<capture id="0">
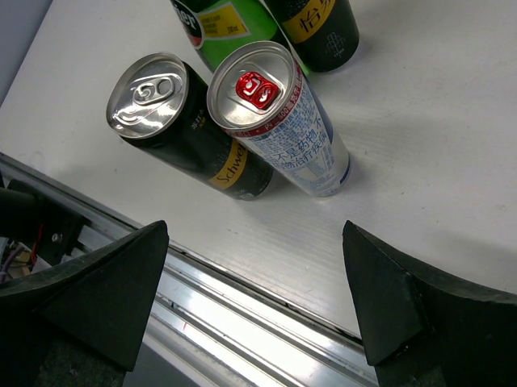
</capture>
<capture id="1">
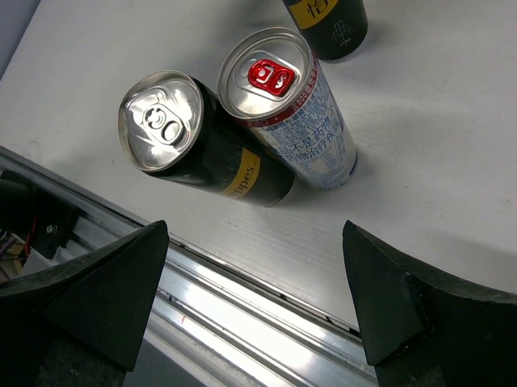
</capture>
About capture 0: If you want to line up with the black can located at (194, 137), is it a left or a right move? Left
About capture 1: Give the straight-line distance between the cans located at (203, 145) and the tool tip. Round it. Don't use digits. Five centimetres
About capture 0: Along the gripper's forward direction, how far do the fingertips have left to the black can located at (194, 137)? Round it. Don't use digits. Seven centimetres
